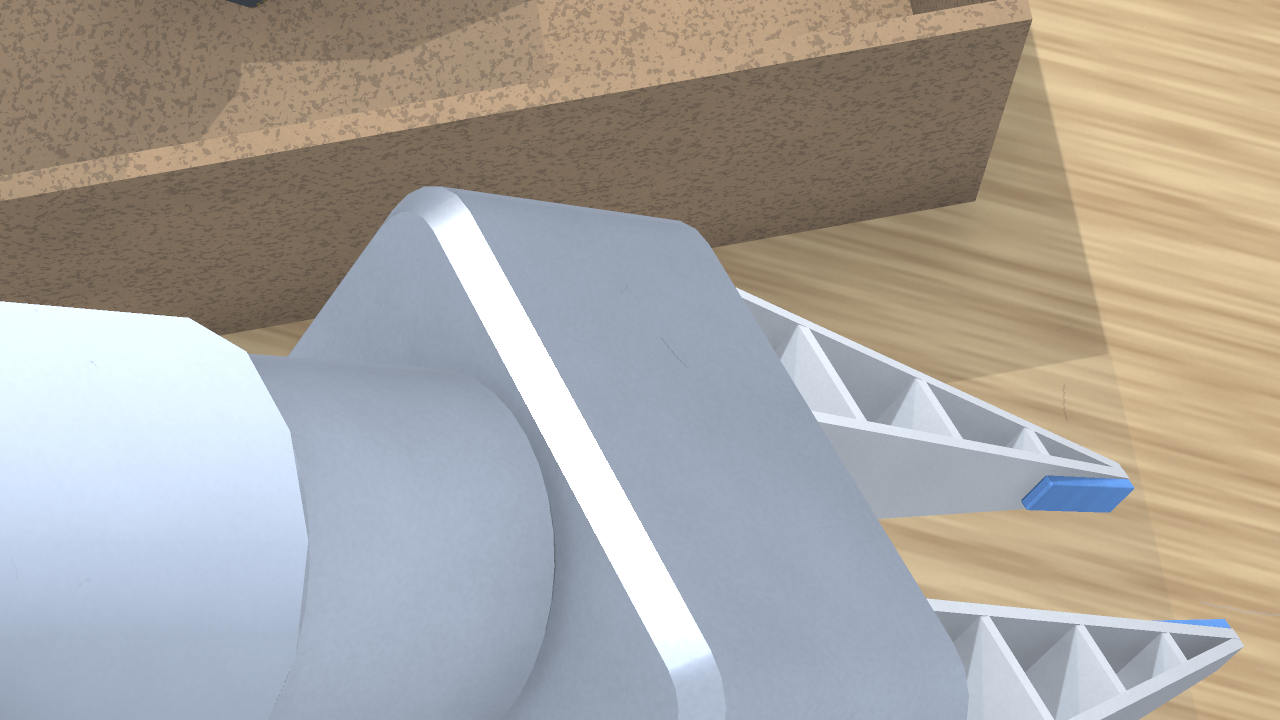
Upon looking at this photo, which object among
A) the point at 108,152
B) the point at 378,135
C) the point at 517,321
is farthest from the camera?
the point at 108,152

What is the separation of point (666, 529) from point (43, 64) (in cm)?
40.2

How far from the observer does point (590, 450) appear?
0.314m

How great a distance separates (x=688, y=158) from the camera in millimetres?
577

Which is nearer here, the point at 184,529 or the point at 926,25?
the point at 184,529

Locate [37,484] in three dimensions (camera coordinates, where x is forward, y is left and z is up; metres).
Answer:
(0.256, 0.063, -0.013)

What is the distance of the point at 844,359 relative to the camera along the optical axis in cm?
41.5

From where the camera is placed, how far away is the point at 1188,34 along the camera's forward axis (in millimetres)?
658

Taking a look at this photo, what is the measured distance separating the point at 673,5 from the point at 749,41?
0.91 inches

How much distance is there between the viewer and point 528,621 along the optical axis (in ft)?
1.006

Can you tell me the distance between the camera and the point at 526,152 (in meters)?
0.555

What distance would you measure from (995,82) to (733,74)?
70mm

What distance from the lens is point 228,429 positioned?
27.5 cm

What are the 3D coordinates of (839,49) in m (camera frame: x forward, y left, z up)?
(0.531, -0.043, 0.068)

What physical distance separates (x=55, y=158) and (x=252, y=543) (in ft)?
1.331

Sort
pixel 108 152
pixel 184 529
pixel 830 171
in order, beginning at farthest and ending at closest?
pixel 108 152 > pixel 830 171 > pixel 184 529

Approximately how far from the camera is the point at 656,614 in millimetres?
301

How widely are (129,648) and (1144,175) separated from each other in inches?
17.19

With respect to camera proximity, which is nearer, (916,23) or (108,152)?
(916,23)

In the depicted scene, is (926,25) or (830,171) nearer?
(926,25)

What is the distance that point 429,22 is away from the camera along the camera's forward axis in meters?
0.662

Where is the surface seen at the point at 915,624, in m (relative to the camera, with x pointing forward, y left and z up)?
(0.328, -0.037, -0.036)

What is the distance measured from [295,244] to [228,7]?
10.9 cm
